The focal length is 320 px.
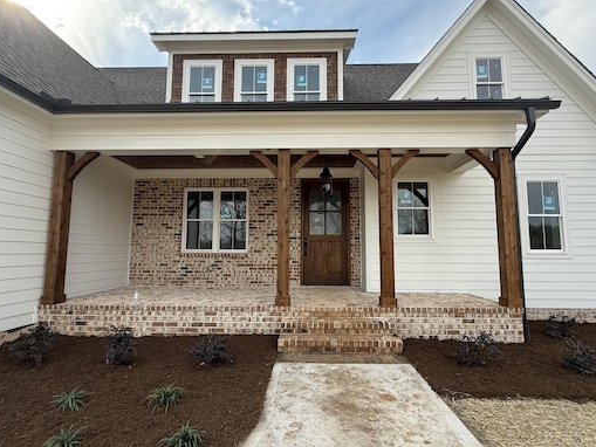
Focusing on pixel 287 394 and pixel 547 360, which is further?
pixel 547 360

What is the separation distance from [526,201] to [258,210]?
565 cm

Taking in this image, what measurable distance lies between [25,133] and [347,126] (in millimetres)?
4612

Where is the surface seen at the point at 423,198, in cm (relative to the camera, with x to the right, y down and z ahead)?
(264, -53, 661)

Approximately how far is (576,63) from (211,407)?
28.2 feet

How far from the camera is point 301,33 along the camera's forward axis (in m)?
7.21

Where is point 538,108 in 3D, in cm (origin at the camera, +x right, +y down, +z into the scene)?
(358, -171, 463)

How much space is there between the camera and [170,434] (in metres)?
2.41

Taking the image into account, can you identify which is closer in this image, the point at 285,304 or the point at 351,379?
the point at 351,379

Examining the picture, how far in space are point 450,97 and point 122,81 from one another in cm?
871

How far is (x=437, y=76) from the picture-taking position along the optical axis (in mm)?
6681

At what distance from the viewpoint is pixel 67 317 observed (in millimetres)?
4755

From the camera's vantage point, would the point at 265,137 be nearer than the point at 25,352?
No

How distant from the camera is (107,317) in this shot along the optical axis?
476cm

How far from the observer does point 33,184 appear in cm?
469

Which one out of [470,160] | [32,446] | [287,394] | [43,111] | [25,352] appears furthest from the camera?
[470,160]

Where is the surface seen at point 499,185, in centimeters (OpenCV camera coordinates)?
(315, -59, 487)

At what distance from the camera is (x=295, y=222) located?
7273mm

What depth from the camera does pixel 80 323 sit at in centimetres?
474

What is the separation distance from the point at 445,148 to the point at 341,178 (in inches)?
109

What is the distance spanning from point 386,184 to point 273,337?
287 centimetres

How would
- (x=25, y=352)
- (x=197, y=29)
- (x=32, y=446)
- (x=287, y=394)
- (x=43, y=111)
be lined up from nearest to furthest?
1. (x=32, y=446)
2. (x=287, y=394)
3. (x=25, y=352)
4. (x=43, y=111)
5. (x=197, y=29)

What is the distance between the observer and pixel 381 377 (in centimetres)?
347
